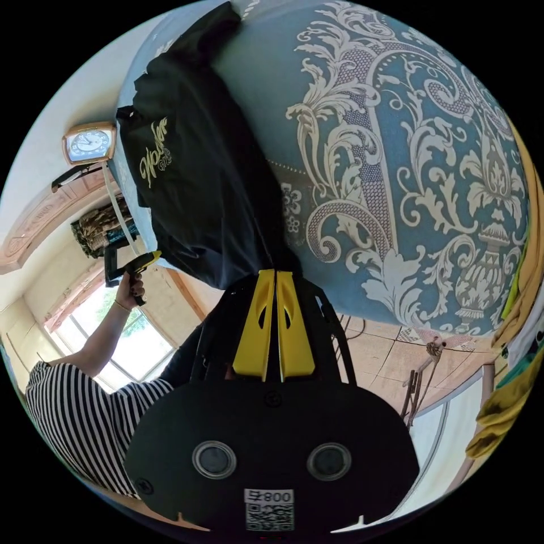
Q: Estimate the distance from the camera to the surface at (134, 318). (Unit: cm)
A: Roughly 269.5 cm.
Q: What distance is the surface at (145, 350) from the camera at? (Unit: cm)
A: Roughly 291.9 cm.
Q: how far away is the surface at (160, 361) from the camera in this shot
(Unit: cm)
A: Roughly 324.1 cm.
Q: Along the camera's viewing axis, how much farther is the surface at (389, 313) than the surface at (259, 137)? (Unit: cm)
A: Roughly 2.4 cm.
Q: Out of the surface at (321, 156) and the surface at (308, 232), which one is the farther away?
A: The surface at (308, 232).
